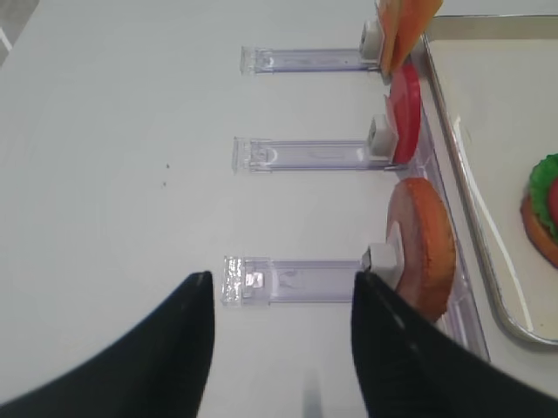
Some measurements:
- the surface at (512, 91) depth value: 44.4 cm.
- estimated 3D distance, the surface at (512, 91) to the surface at (341, 327): 31.0 cm.
- distant one of the surface at (341, 327), the surface at (354, 42): The surface at (354, 42).
- nearer of the surface at (269, 350) and the surface at (518, 230): The surface at (269, 350).
- the surface at (142, 257) distance from lens: 34.8 cm.
- line length the surface at (142, 257) to the surface at (309, 360): 15.5 cm.
